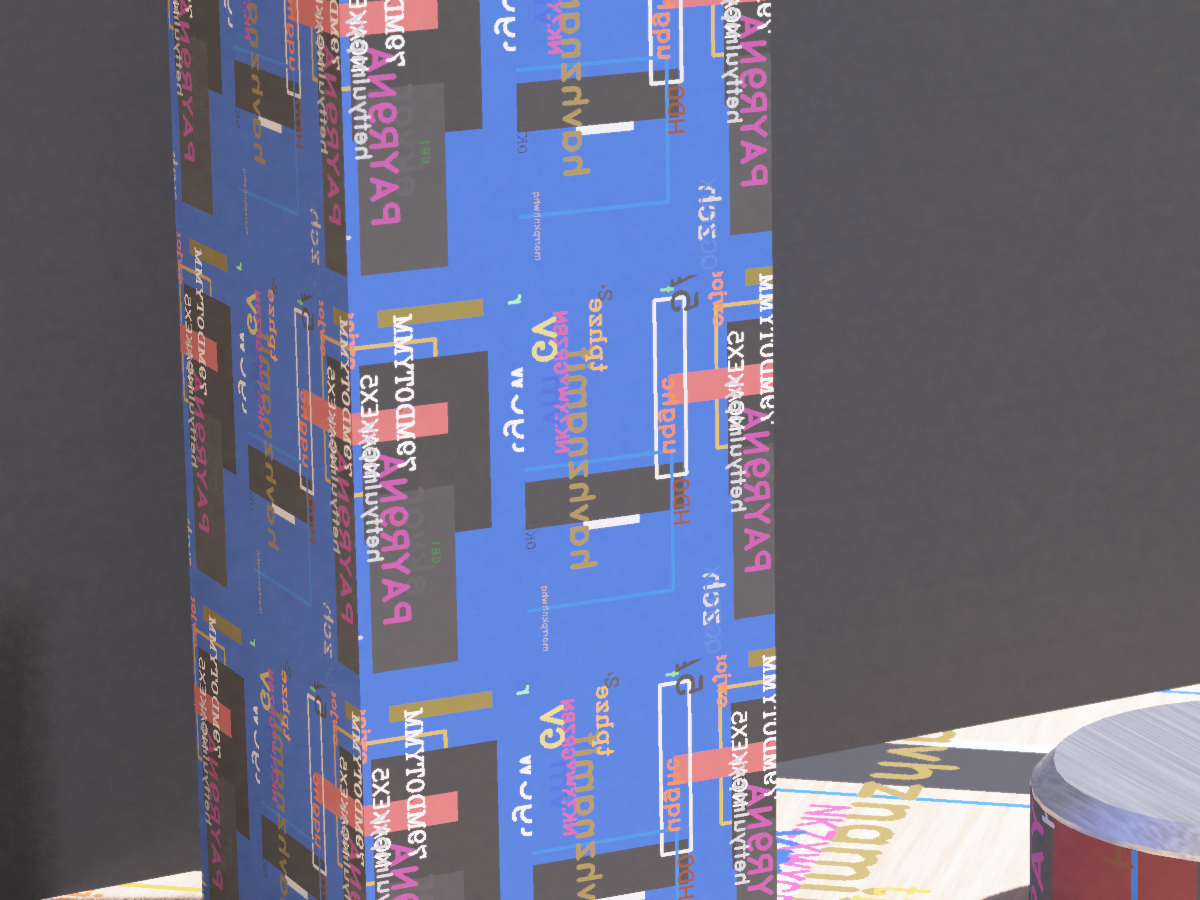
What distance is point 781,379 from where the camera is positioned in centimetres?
89.9

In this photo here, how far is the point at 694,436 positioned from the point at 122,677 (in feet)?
0.497

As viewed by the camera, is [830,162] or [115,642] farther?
[830,162]

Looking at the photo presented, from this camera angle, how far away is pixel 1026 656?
3.091 ft

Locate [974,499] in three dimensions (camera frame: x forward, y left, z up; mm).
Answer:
(928, -77, -10)

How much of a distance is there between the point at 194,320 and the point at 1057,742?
0.778 ft

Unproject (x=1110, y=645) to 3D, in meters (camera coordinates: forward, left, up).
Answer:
(0.952, -0.107, -0.041)

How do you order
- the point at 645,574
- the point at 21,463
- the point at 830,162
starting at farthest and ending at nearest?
the point at 830,162, the point at 21,463, the point at 645,574

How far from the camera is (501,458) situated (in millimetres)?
728

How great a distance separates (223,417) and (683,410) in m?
0.082

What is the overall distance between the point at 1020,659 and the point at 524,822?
0.728 feet

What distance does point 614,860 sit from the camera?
29.64 inches

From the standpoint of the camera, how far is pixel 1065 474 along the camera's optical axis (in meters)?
0.937

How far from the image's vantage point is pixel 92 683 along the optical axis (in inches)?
33.08

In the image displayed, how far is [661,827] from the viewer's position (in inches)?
29.75

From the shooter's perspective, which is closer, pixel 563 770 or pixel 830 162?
pixel 563 770

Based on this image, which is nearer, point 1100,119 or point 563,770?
point 563,770

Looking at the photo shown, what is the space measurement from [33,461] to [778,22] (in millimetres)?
172

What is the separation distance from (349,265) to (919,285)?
0.742ft

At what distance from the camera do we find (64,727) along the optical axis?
0.839 meters

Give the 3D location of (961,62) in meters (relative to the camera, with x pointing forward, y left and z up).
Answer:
(0.904, -0.072, 0.077)

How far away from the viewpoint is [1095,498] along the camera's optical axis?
94.2 cm

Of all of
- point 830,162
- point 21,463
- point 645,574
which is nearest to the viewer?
point 645,574
